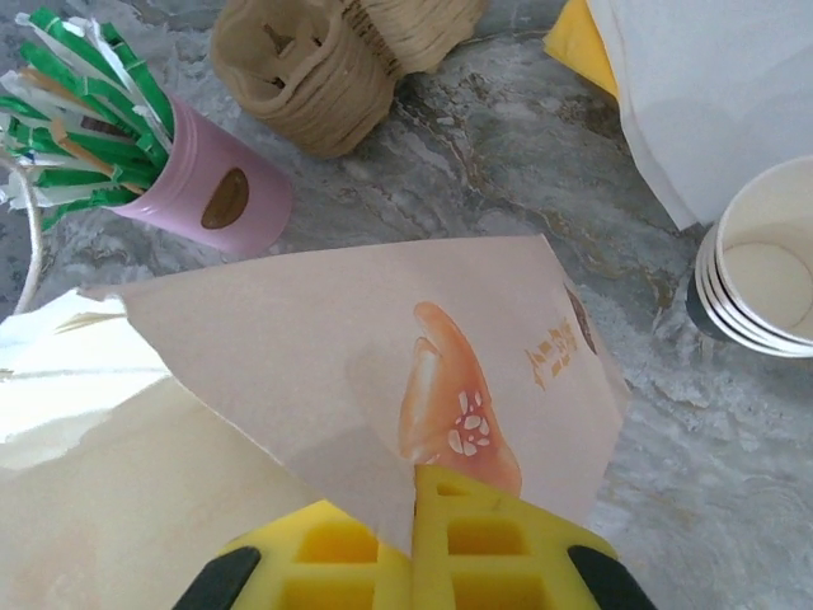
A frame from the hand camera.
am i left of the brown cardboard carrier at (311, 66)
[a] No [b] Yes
a

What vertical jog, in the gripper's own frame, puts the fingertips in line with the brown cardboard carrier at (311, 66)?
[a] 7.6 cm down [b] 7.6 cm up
b

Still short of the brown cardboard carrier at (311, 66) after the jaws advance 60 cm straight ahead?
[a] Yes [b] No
b

